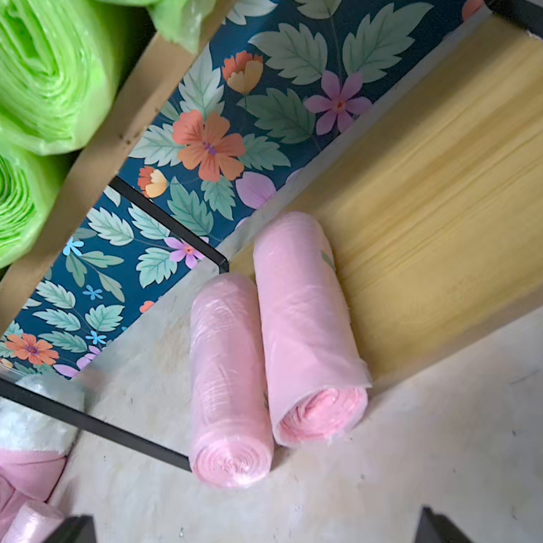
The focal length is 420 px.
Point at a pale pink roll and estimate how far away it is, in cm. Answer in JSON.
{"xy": [317, 373], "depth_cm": 18.7}
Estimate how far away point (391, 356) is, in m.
0.21
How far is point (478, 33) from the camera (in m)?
0.28
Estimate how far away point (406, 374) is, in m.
0.21
